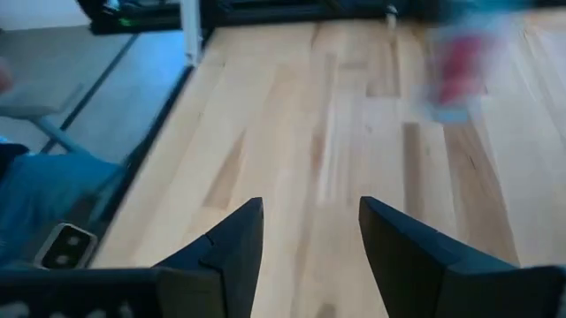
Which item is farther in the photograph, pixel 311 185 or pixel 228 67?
pixel 228 67

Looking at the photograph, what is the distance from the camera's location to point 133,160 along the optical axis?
0.37m

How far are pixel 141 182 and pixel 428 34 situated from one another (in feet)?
1.46

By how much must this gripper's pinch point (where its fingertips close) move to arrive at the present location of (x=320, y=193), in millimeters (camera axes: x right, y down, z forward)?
(23, 16, 193)

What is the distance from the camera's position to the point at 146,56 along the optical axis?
1.93m

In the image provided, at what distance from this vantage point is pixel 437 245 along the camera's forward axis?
6.8cm

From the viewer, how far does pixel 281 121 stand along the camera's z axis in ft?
1.21

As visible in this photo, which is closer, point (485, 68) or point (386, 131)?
point (386, 131)

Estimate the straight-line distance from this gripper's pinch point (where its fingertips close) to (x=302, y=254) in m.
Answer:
0.17

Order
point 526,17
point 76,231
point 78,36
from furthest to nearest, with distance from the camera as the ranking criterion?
point 78,36 > point 526,17 > point 76,231

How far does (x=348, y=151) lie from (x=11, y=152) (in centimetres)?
75.0

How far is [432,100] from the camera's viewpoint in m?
0.35

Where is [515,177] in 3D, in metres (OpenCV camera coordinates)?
(0.220, 0.017, 0.276)

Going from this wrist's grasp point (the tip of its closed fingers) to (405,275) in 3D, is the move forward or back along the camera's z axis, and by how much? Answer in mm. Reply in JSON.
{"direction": "back", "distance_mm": 36}

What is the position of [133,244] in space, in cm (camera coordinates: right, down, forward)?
(-16.6, 9.0, 30.4)

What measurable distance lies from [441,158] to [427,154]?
1.4 centimetres

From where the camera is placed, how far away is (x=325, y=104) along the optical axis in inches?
14.66

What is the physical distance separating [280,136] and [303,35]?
8.32 inches

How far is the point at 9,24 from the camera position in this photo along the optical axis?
2517 millimetres

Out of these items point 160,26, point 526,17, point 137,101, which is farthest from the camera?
point 137,101

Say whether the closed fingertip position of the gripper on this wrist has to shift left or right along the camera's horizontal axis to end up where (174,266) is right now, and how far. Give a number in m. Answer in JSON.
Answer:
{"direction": "left", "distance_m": 0.034}

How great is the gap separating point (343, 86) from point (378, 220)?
325 mm

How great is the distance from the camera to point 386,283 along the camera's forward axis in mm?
85

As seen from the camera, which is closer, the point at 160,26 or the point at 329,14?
the point at 329,14

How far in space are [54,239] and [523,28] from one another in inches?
24.10

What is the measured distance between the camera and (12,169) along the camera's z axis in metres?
0.58

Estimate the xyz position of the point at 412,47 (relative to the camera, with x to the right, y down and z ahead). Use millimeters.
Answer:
(177, -162, 408)
